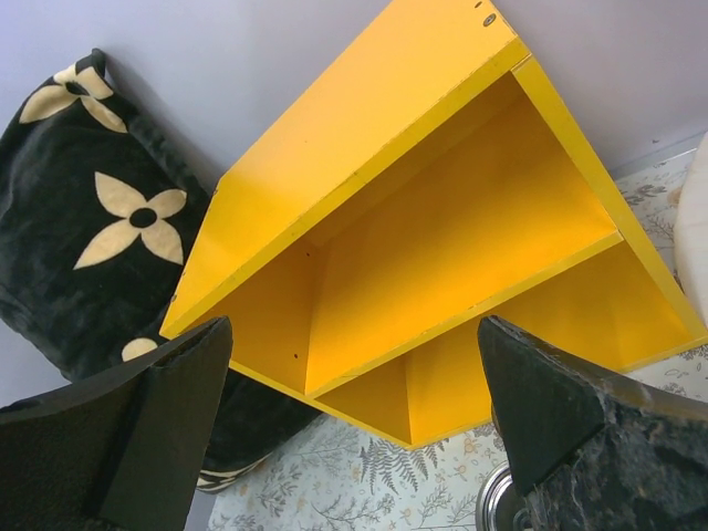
Prompt: What is the depth separation between the spot at (326, 314) and the spot at (103, 116), the farther of the two? Answer in a sentence.
Response: Along the viewing axis, the spot at (103, 116) lies beyond the spot at (326, 314) by 3.3 inches.

Prompt: What is the depth separation between the spot at (217, 388) and the spot at (138, 134), the farther of the two? Answer in a sentence.
Response: Along the viewing axis, the spot at (138, 134) lies beyond the spot at (217, 388) by 18.8 inches.

Prompt: What is the depth separation between the spot at (524, 374) and the spot at (54, 236), the farther of the two? Answer in a sentence.
Response: Along the viewing axis, the spot at (54, 236) lies beyond the spot at (524, 374) by 17.3 inches.

Prompt: What's the as-the-crow-flies distance from the spot at (217, 388) to the spot at (138, 134)? Answer in a sentence.
Response: The estimated distance from the spot at (138, 134) to the spot at (217, 388) is 23.4 inches.

Prompt: Estimate how far from the lens the spot at (357, 386) is. Answer in a sentence.
Response: The spot at (357, 386) lies at roughly 20.4 inches from the camera.

Prompt: Determine the distance from the spot at (524, 374) to the spot at (326, 314). Answer in a sentence.
Response: The direct distance between the spot at (524, 374) and the spot at (326, 314) works out to 15.6 inches.

Prompt: Distance from the spot at (103, 116) to the spot at (54, 236)? Answer in a sentence.
Response: Measured in 3D, the distance from the spot at (54, 236) to the spot at (103, 116) is 6.8 inches.

